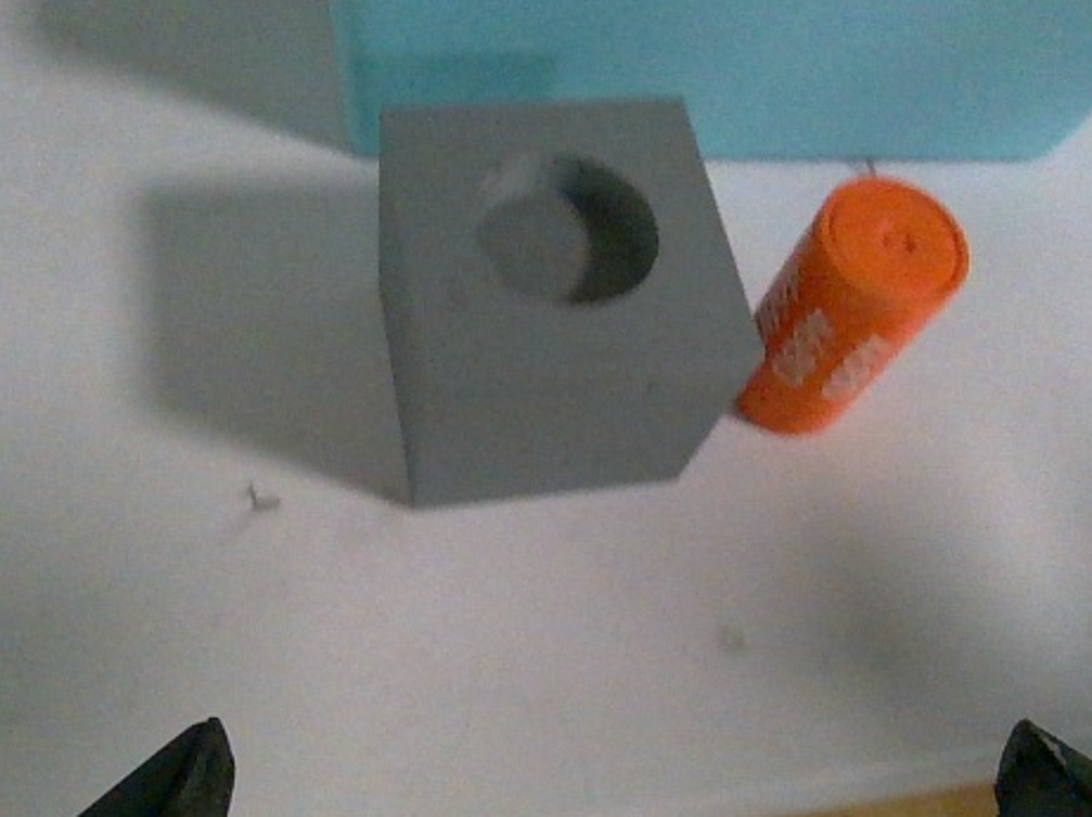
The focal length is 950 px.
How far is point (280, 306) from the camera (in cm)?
32.0
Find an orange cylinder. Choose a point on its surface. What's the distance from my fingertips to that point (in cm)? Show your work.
Where the fingertips would meet: at (591, 731), depth ≈ 10.2 cm
Orange cylinder: at (879, 259), depth ≈ 26.3 cm
Forward = object depth − fingertip depth = 26.3 − 10.2 = 16.1 cm
Right of the fingertips ≈ 9.5 cm
Down from the fingertips ≈ -9.8 cm
Distance = √(forward² + right² + down²) = √(16.1² + 9.5² + (-9.8)²) = 21.1 cm
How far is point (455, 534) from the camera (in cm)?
29.8
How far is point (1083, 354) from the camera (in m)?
0.360
